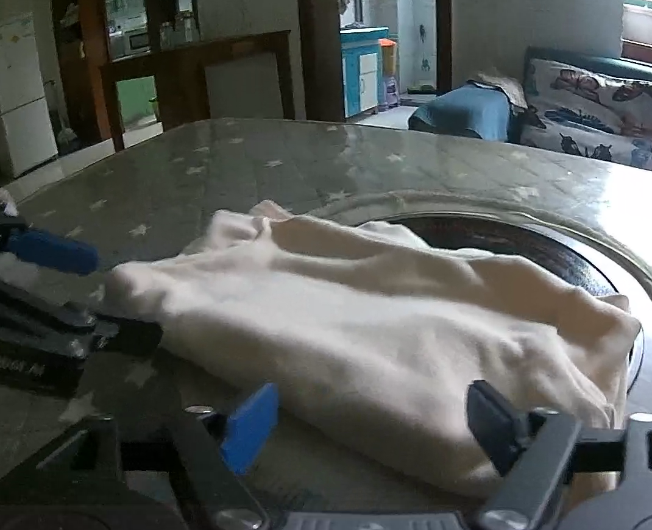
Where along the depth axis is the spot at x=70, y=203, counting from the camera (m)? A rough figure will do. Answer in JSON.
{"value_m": 0.49}
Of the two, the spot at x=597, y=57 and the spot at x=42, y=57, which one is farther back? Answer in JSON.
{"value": "spot at x=42, y=57"}
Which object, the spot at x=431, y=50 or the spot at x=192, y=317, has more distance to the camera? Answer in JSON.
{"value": "spot at x=431, y=50"}
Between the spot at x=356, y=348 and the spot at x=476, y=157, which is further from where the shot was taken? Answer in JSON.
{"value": "spot at x=476, y=157"}
